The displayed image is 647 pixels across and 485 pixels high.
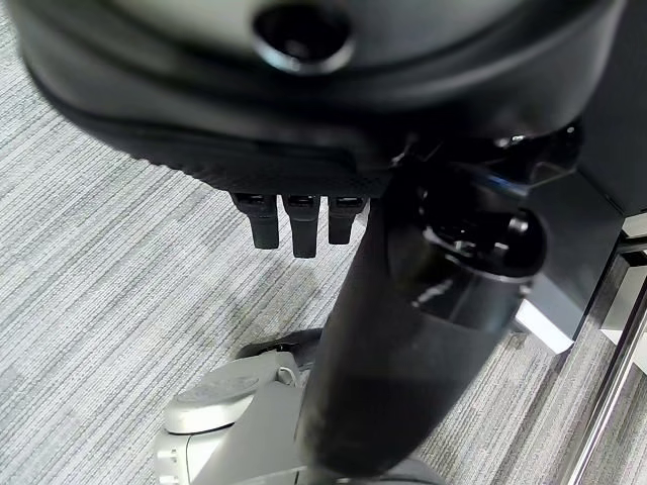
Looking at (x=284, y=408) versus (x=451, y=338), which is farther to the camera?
(x=284, y=408)

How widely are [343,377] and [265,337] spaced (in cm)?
51.1

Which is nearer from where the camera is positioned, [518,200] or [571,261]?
[518,200]

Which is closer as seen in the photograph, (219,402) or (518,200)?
(518,200)

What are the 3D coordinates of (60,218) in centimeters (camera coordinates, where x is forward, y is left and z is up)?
(52.0, 47.0, 5.9)

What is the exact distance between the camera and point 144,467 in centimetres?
50.0

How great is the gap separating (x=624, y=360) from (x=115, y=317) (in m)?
0.912

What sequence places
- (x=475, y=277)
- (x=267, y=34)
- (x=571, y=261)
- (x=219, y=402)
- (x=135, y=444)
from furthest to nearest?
1. (x=571, y=261)
2. (x=135, y=444)
3. (x=219, y=402)
4. (x=475, y=277)
5. (x=267, y=34)

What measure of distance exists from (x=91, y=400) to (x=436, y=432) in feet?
2.062

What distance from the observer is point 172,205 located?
22.28 inches

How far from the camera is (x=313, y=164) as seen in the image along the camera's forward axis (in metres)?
0.070

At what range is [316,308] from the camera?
606mm

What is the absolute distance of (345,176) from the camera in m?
0.076

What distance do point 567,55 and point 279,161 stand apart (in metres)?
0.053

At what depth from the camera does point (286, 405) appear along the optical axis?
8.62 inches

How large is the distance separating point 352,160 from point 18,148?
72.8 cm

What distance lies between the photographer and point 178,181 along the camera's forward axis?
1.883 ft

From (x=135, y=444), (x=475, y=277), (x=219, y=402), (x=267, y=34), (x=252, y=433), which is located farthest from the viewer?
(x=135, y=444)

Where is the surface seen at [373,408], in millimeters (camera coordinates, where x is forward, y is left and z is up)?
(92, -11, -47)

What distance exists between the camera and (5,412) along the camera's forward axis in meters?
0.462

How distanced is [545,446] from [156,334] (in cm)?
85.1

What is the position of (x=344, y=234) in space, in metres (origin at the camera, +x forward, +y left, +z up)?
(0.160, -0.004, 0.010)

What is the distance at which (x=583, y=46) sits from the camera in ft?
0.150
